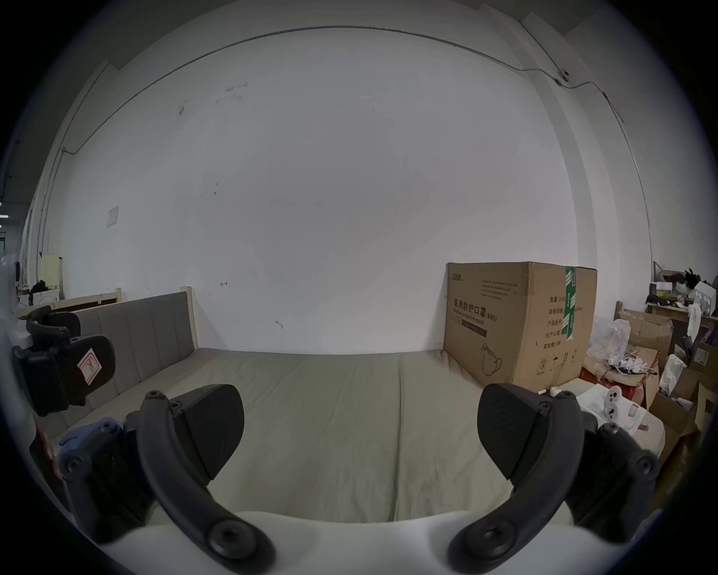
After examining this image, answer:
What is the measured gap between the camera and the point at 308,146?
1.000m

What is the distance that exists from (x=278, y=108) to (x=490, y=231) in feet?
5.007

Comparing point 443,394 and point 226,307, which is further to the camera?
point 226,307

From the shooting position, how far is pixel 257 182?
1.006 meters

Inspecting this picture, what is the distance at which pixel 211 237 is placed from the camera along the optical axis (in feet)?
3.343

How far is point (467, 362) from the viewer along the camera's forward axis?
2.817 ft

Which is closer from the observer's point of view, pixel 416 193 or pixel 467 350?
pixel 467 350

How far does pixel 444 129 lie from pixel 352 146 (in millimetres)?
603

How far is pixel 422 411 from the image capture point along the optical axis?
1.945ft

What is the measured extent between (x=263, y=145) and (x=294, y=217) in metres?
0.515

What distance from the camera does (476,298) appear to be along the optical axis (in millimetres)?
826

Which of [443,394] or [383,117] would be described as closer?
[443,394]

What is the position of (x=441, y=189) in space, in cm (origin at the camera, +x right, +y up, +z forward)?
(46.9, 55.5, 106.1)

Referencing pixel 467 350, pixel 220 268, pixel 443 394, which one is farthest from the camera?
pixel 220 268

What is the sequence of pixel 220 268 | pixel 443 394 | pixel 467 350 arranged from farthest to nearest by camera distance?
pixel 220 268, pixel 467 350, pixel 443 394

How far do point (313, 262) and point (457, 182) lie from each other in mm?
946

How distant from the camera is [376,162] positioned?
3.376 ft

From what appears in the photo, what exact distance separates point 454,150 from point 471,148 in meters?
0.138

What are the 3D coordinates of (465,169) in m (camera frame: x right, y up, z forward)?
(0.641, 0.713, 1.052)

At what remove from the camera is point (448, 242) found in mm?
1095

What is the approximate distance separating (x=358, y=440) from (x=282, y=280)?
33.22 inches

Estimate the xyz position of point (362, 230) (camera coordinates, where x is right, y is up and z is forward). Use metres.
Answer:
(0.021, 0.293, 1.066)

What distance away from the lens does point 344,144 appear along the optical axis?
3.310 feet
